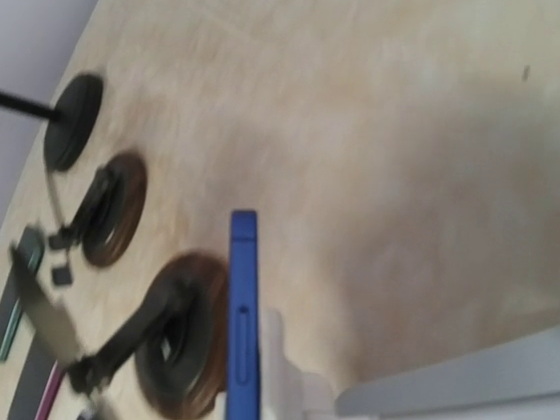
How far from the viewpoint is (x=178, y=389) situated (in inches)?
9.56

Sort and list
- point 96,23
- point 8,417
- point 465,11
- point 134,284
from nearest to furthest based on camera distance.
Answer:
point 465,11 < point 134,284 < point 8,417 < point 96,23

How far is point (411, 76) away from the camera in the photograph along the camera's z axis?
0.206m

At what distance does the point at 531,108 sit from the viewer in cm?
16.3

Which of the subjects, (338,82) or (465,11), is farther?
(338,82)

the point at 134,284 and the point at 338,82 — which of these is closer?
the point at 338,82

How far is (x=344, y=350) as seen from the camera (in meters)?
0.192

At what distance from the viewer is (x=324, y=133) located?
235mm

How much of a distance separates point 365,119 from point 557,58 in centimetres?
8.4

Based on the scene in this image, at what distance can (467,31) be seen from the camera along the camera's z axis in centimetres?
19.1

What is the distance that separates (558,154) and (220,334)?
0.164 meters

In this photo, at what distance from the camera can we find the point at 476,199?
0.170 meters

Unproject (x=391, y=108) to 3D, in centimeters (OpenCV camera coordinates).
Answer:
(4.7, -4.3, 20.9)

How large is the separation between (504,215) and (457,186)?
0.073 feet

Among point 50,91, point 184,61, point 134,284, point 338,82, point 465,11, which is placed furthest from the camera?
point 50,91

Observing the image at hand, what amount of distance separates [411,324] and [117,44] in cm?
44.3

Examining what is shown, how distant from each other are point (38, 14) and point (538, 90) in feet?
2.203

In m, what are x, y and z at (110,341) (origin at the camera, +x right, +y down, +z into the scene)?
(-0.087, 0.068, 0.249)

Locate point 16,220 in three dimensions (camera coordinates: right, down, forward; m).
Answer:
(-0.334, 0.014, 0.600)

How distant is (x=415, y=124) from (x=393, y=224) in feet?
0.136

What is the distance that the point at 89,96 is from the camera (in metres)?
0.477

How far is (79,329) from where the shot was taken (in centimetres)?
37.1

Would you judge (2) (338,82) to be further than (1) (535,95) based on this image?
Yes
